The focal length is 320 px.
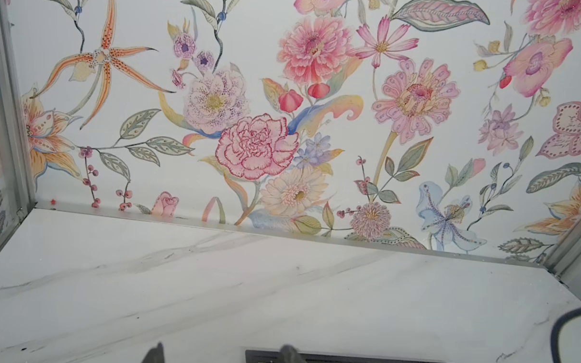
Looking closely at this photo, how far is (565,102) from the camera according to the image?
72.4 cm

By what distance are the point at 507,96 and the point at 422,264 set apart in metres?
0.335

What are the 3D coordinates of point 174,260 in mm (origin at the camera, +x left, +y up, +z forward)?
(205, -129, 537)

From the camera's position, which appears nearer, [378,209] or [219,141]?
[219,141]

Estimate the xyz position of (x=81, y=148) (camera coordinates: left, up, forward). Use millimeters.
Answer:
(396, 59, 545)

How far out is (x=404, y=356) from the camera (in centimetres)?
53.0

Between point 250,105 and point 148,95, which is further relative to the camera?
point 250,105

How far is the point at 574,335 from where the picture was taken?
0.695 metres

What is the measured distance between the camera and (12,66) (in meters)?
0.446

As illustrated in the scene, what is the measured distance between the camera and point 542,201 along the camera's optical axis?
2.755 ft

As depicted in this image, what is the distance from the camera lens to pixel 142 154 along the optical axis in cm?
58.0

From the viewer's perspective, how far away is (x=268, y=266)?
0.596 meters

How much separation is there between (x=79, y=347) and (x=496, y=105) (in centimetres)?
79.8

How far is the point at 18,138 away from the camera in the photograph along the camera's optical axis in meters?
0.490

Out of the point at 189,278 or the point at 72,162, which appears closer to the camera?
the point at 189,278

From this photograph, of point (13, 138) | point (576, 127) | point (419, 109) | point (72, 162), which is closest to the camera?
point (13, 138)

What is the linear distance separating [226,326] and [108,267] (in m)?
0.212

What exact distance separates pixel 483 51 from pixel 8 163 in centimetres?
86.3

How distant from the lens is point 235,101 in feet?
1.906

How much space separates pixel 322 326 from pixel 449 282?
32.2 centimetres

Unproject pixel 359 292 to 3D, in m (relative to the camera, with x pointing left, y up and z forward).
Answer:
(-0.116, -0.186, 0.617)

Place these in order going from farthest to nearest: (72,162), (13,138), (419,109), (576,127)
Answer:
1. (576,127)
2. (419,109)
3. (72,162)
4. (13,138)

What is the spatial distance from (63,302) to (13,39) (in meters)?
0.398
